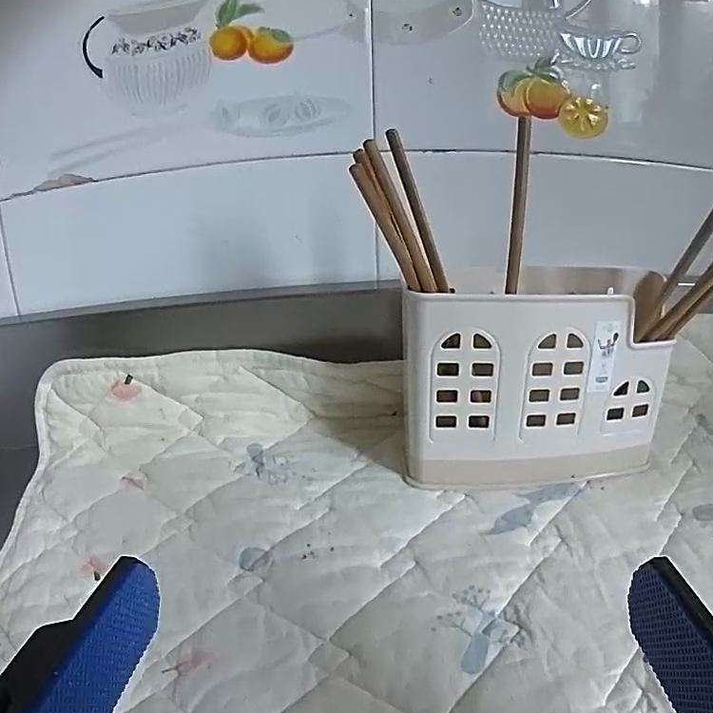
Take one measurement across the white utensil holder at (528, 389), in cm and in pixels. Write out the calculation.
Real span: about 15.5 cm
Edge pixels: (537, 269), (540, 484)
Apparent span = sqrt((540 - 537)^2 + (484 - 269)^2) = 215 px
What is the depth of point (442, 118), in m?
0.425
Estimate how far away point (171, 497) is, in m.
0.399
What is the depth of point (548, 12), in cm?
39.0
